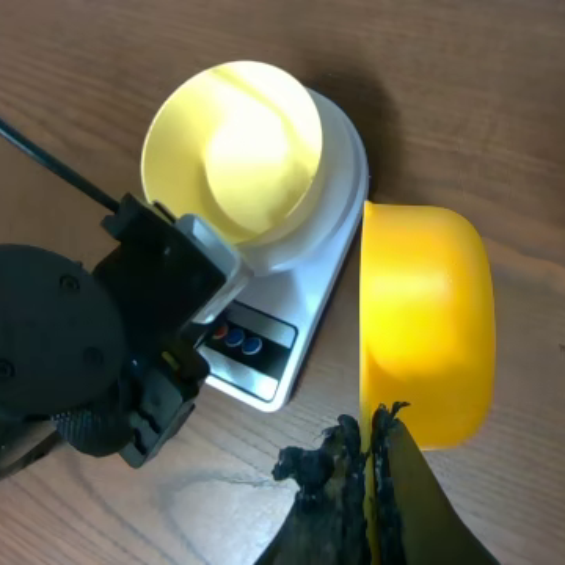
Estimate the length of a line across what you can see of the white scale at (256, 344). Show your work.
Physical size: about 20.4 cm
Opposite edges: (234, 396), (351, 124)
Size in pixels = sqrt((351 - 234)^2 + (396 - 124)^2) = 296 px
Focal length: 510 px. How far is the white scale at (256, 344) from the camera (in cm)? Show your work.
Distance = focal length * physical size / size in pixels = 510 * 20.4 / 296 = 35.1 cm
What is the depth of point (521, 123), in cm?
35.4
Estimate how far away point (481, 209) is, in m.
0.349
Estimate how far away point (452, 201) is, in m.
0.355
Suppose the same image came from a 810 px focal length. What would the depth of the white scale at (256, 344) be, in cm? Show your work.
Distance = focal length * physical size / size in pixels = 810 * 20.4 / 296 = 55.8 cm
